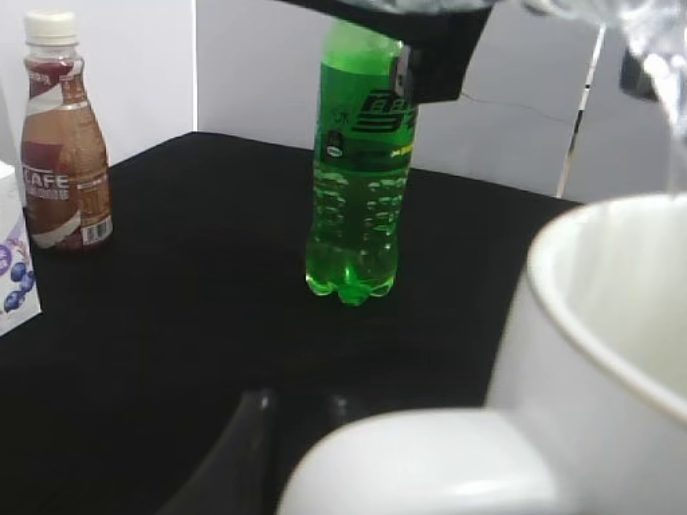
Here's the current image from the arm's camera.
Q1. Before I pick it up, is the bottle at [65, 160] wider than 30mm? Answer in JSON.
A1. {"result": true}

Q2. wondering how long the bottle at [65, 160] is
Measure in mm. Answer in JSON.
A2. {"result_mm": 159}

